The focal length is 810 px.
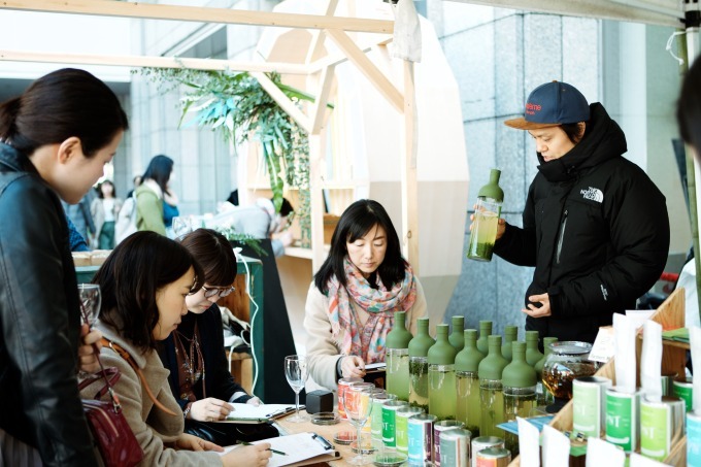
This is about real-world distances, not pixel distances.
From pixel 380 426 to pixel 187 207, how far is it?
1207cm

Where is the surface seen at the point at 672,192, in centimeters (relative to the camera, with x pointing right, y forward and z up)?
(211, 532, 27)

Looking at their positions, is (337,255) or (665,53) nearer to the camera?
(337,255)

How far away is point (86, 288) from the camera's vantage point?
1795 millimetres

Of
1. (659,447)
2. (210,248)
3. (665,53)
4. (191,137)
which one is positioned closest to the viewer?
(659,447)

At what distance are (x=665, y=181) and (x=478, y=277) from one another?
1.59 metres

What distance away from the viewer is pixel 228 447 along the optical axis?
2.28m

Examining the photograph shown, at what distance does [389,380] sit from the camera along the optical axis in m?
2.42

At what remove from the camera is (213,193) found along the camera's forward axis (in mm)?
13992

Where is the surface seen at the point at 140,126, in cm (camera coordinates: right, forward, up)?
(-417, 1609, 213)

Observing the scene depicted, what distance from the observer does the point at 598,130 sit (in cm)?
295

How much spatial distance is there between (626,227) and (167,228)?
15.5 ft

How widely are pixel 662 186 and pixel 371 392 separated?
3757 millimetres

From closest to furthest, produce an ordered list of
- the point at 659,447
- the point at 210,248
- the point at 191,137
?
the point at 659,447 < the point at 210,248 < the point at 191,137

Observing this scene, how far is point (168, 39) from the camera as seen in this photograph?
45.5 ft

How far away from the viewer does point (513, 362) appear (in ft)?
6.32

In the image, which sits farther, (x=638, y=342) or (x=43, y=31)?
(x=43, y=31)

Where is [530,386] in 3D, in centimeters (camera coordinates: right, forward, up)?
(42, 191, -36)

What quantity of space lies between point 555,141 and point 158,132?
12651 millimetres

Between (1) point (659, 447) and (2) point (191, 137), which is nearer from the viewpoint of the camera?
(1) point (659, 447)

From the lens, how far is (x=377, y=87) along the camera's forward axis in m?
3.94

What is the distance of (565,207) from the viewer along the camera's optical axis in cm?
298

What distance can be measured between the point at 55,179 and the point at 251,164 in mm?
5331
